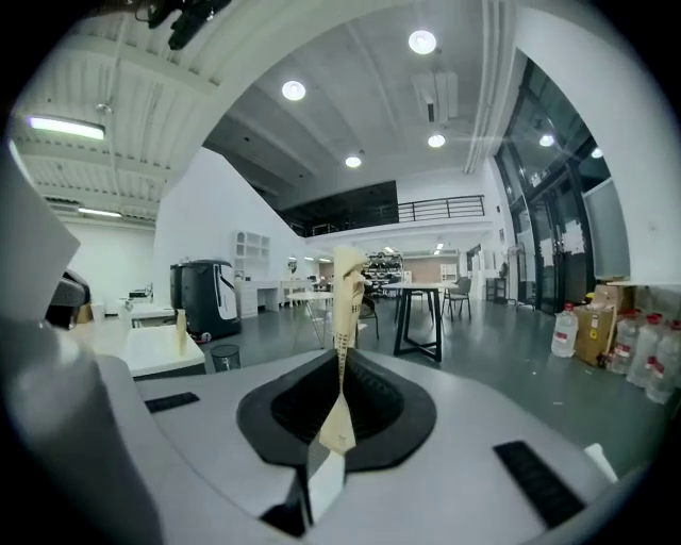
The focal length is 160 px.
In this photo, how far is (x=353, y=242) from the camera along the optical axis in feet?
22.826

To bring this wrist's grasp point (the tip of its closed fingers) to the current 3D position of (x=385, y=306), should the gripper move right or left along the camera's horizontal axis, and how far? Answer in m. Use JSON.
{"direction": "right", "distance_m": 1.220}

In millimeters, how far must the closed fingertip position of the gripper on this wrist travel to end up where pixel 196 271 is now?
2403

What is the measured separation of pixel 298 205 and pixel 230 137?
15.368 feet

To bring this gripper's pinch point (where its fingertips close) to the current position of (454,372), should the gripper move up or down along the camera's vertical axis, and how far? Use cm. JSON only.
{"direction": "down", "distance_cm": 87.3}

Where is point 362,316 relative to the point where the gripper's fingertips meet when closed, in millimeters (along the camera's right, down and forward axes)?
(234, 528, 1818)

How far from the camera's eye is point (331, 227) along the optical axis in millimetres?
8007

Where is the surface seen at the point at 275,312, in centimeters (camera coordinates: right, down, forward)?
(-169.7, 105.4, 370.0)

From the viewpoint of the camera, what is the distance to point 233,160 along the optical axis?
5.301 meters

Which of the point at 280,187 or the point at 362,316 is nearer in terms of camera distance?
the point at 362,316

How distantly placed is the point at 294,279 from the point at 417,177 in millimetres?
6258

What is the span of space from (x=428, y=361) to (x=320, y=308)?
134.95 inches

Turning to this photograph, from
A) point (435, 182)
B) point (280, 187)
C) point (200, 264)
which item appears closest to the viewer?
point (200, 264)

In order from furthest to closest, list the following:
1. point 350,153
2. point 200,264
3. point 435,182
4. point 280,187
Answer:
point 280,187 > point 350,153 > point 435,182 > point 200,264

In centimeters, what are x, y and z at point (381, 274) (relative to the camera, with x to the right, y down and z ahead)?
(151.4, 17.8, 635.9)

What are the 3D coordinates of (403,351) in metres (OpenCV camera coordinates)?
(0.650, 0.894, 1.572)

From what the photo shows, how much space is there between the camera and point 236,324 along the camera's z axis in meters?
2.086

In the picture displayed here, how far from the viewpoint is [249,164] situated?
19.175 feet

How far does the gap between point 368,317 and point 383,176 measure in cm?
636.2

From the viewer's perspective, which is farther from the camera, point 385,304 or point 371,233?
point 371,233

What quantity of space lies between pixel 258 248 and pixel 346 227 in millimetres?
4976

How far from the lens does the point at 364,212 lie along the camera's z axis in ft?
23.405

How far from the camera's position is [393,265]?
20.021ft

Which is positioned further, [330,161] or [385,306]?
[330,161]

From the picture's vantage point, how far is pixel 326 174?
23.670 ft

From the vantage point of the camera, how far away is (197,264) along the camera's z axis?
164.7cm

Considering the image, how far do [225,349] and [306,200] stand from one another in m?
8.072
